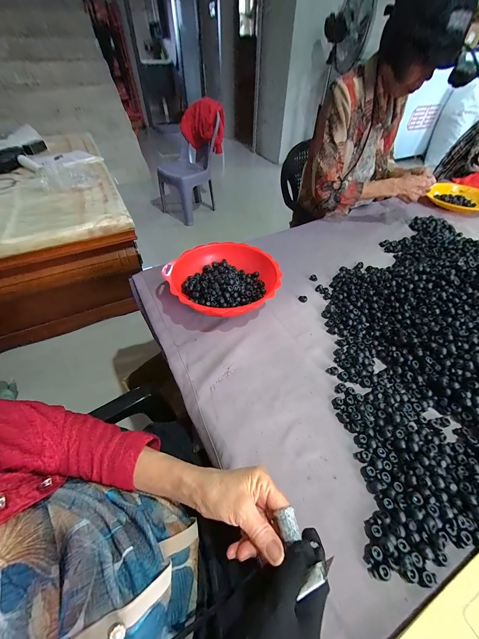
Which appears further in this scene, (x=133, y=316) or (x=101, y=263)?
(x=133, y=316)

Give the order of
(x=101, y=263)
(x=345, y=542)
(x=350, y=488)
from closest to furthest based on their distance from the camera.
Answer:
(x=345, y=542) < (x=350, y=488) < (x=101, y=263)

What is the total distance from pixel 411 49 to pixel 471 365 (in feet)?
2.699

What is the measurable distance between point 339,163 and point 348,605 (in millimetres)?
997

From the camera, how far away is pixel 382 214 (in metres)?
0.950

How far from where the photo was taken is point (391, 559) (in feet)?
0.940

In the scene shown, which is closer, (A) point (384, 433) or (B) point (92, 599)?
(B) point (92, 599)

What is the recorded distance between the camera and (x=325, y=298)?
609mm

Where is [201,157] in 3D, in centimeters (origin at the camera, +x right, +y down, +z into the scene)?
(-30.4, -129.3, 199.2)

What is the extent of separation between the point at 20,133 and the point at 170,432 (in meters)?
2.463

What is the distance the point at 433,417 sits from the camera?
0.408 m

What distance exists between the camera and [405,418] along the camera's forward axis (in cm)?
40.1

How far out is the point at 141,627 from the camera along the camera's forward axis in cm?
20.5

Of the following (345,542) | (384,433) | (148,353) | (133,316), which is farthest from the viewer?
(133,316)

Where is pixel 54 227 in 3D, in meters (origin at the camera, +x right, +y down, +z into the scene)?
(-0.710, -0.351, 0.957)

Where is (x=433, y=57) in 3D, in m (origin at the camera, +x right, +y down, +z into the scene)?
(0.509, -0.688, 0.657)

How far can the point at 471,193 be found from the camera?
103.9 cm

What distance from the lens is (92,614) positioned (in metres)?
0.211

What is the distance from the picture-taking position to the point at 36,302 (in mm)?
1078

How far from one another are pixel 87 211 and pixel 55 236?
188mm

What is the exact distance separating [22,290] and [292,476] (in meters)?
1.211

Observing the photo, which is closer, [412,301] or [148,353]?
[412,301]

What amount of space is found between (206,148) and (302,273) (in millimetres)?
1785
